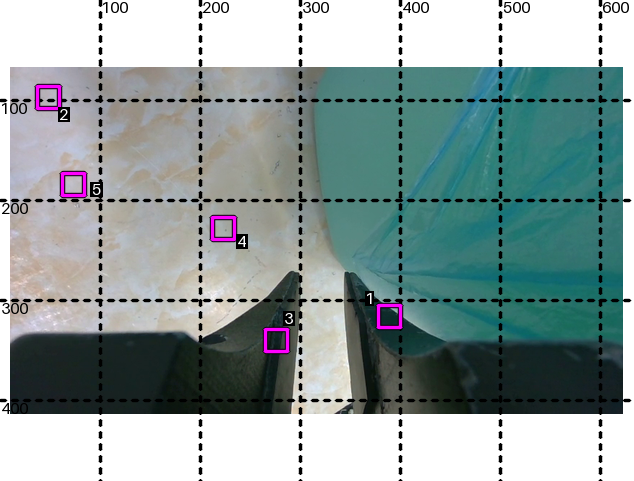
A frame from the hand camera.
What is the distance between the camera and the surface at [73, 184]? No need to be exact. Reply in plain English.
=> I'd say 7 inches.
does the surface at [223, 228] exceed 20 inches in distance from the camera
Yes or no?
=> No.
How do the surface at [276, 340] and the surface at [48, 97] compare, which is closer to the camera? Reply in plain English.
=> The surface at [276, 340] sits closer.
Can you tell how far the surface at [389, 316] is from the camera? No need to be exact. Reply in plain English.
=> It's about 4 inches away.
